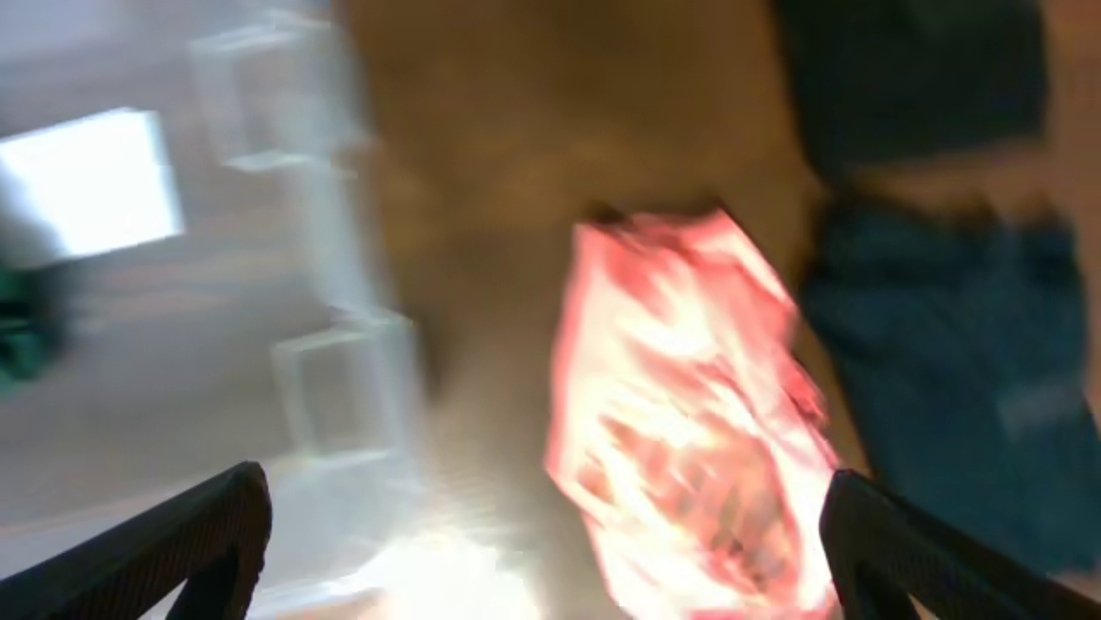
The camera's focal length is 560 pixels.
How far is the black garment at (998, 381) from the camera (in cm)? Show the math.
Actual span ≈ 12.6 cm
Edge pixels: (848, 398), (1082, 372)
Span in pixels = √((1082 − 848)² + (398 − 372)²) = 235 px
Distance = focal length × actual span ÷ span in pixels = 560 × 12.6 ÷ 235 = 30.0 cm
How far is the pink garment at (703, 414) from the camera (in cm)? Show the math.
Actual span ≈ 14.6 cm
Edge pixels: (554, 417), (822, 413)
Span in pixels = √((822 − 554)² + (417 − 413)²) = 268 px
Distance = focal length × actual span ÷ span in pixels = 560 × 14.6 ÷ 268 = 30.5 cm
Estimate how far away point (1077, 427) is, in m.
0.304
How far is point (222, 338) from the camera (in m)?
0.313
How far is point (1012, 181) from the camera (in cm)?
32.4
